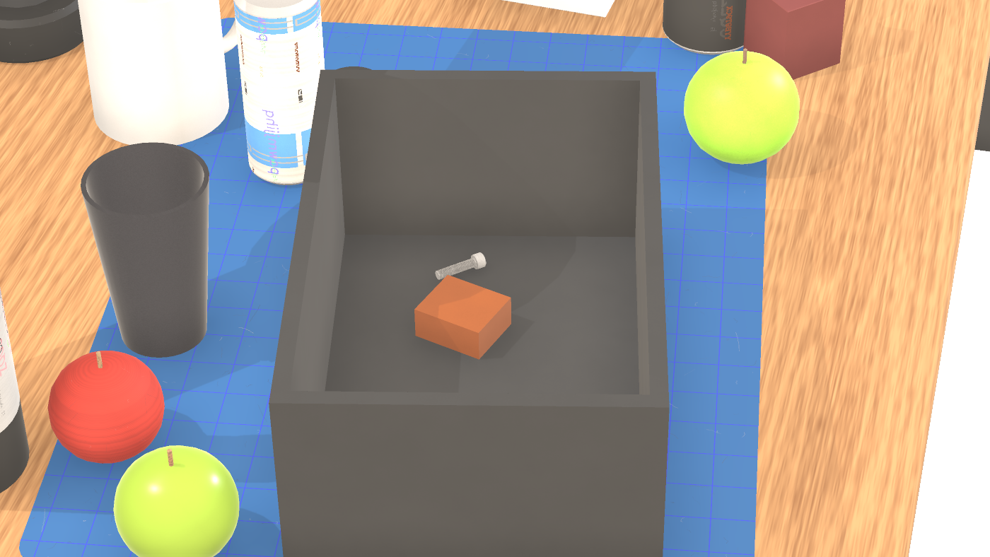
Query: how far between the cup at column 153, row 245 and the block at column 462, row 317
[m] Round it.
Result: 0.2
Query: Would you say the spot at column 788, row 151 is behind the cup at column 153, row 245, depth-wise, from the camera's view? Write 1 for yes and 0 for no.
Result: 1
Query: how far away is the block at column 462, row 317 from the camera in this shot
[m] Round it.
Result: 1.4
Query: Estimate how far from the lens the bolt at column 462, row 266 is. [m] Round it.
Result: 1.5
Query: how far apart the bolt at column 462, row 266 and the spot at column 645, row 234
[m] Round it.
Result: 0.2
